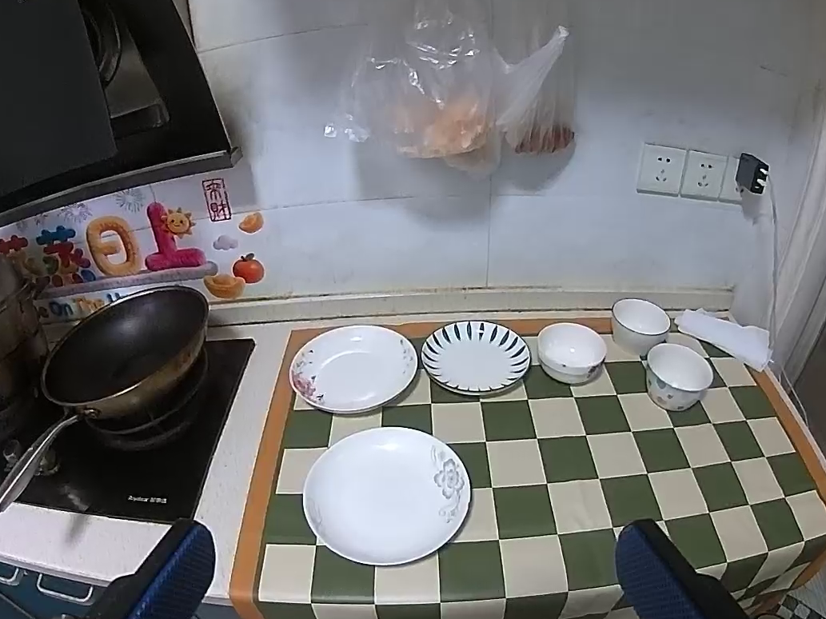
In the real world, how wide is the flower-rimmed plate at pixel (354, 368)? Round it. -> Around 21 cm, I'd say.
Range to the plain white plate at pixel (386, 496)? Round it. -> Around 63 cm.
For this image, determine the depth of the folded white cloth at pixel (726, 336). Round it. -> That's 81 cm.
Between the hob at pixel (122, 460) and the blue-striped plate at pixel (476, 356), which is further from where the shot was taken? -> The blue-striped plate, I'd say.
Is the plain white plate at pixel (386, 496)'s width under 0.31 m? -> Yes
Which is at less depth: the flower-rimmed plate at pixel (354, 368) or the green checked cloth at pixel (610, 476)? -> It's the green checked cloth.
